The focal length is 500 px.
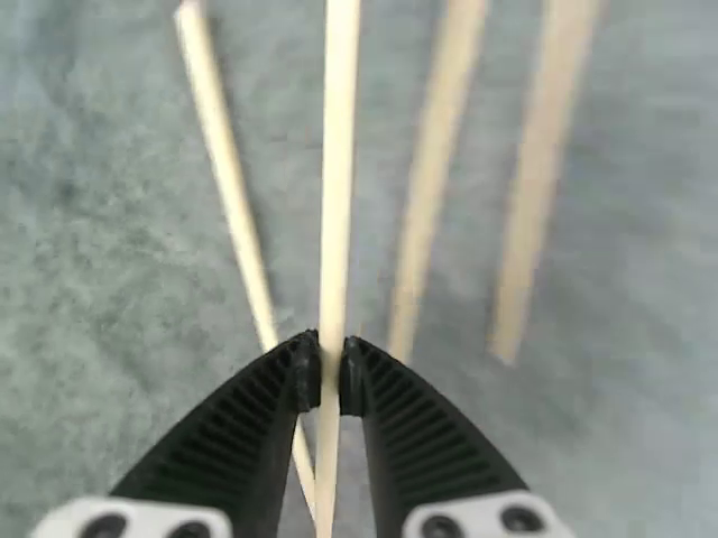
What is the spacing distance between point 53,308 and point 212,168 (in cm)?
6.8

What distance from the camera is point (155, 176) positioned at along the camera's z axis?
14.6cm

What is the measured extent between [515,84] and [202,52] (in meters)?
0.087

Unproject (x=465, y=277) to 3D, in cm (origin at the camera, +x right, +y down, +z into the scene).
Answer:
(3.3, 0.2, 17.2)

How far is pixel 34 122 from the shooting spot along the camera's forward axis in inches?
5.33

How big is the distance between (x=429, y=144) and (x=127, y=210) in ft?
0.298

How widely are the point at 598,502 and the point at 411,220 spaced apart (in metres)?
0.166

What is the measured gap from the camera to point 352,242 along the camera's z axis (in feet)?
0.530

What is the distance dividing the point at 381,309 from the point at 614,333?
0.090 metres

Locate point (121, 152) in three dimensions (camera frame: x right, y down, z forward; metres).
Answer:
(-0.069, -0.033, 0.142)

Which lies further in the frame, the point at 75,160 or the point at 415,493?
the point at 75,160

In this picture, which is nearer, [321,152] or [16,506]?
[321,152]

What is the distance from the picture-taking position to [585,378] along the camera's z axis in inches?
7.81

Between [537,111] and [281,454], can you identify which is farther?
[537,111]

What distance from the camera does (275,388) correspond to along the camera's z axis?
0.111m

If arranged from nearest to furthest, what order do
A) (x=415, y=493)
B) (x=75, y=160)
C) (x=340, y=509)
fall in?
1. (x=415, y=493)
2. (x=75, y=160)
3. (x=340, y=509)

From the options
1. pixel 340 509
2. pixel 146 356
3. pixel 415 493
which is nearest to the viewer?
pixel 415 493

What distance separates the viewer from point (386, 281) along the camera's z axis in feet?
0.554

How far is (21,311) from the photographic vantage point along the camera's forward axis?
0.157 meters

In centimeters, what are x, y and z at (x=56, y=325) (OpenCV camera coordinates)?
(-9.9, 1.8, 16.0)

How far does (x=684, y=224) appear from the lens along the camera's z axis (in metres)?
0.175

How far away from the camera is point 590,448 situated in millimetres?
215
